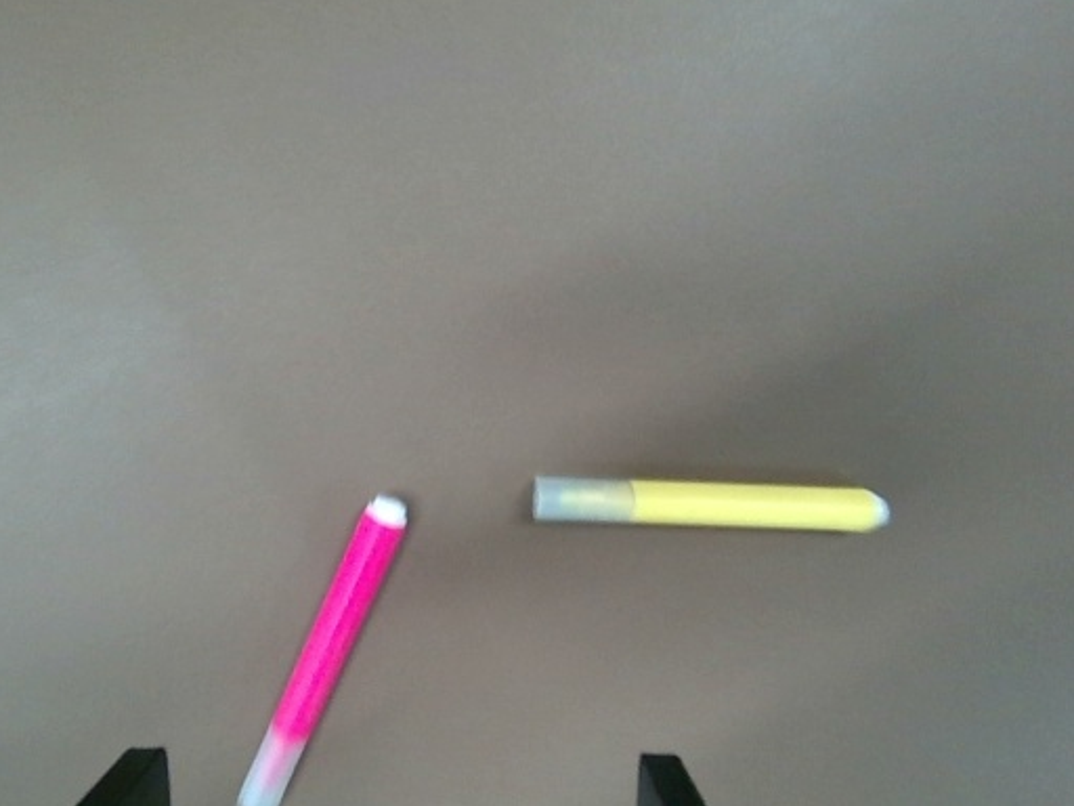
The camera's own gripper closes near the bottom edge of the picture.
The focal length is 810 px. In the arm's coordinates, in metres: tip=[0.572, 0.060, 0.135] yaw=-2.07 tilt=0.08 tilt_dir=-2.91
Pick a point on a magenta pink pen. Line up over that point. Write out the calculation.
Magenta pink pen: at (380, 532)
Spot straight below the gripper: (413, 569)
Error right in the picture ≈ -0.012 m
Error up in the picture ≈ 0.017 m
Picture right, in the arm's axes = (cos(yaw), sin(yaw)) = (cos(-2.07), sin(-2.07)) = (-0.479, -0.878)
Picture up, in the arm's axes = (-sin(yaw), cos(yaw)) = (0.878, -0.479)
Move = error right × picture right + error up × picture up = -0.012 × (-0.479, -0.878) + 0.017 × (0.878, -0.479) = (0.021, 0.002) m
New position = tip + move = (0.572, 0.060) + (0.021, 0.002) = (0.593, 0.062) m
Distance to move = √(0.021² + 0.002²) = 0.021 m
Lined up to begin with (within 0.02 m)? 0.021 ≥ 0.02, so no
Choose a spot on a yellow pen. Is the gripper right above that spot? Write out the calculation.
Yellow pen: at (561, 500)
Spot straight below the gripper: (413, 569)
Error right in the picture ≈ 0.053 m
Error up in the picture ≈ 0.028 m
Picture right, in the arm's axes = (cos(yaw), sin(yaw)) = (cos(-2.07), sin(-2.07)) = (-0.479, -0.878)
Picture up, in the arm's axes = (-sin(yaw), cos(yaw)) = (0.878, -0.479)
Move = error right × picture right + error up × picture up = 0.053 × (-0.479, -0.878) + 0.028 × (0.878, -0.479) = (-0.001, -0.060) m
New position = tip + move = (0.572, 0.060) + (-0.001, -0.060) = (0.571, 0.000) m
Distance to move = √((-0.001)² + (-0.060)²) = 0.060 m
Lined up (within 0.02 m)? 0.060 ≥ 0.02, so no
